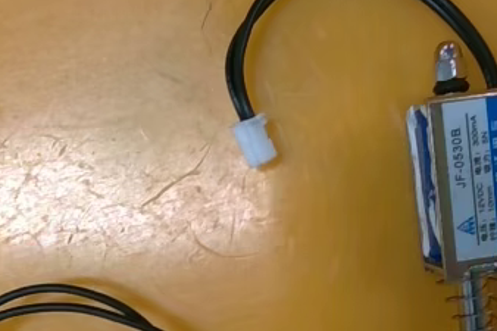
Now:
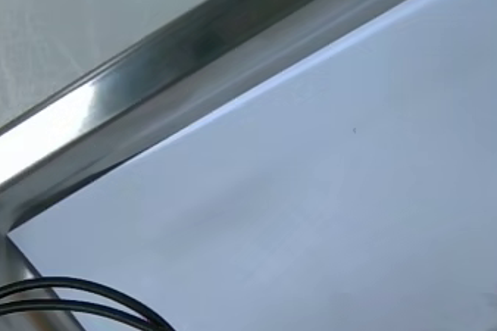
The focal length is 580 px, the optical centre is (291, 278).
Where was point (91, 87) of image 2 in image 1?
out of view
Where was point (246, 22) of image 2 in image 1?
out of view
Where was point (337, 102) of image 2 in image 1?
out of view
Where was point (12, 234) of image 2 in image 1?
out of view
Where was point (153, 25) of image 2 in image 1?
out of view
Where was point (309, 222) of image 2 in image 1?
out of view
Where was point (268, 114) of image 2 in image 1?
out of view
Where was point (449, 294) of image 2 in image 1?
out of view
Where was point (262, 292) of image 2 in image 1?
out of view
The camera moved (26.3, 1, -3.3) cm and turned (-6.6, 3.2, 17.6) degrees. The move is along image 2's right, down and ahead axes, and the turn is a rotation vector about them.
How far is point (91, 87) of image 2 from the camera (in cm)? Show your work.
In image 1: out of view, so can't triangulate
Depth by eye ≈ 13.1 cm
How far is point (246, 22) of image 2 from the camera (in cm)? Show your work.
In image 1: out of view, so can't triangulate
Depth by eye ≈ 13.3 cm
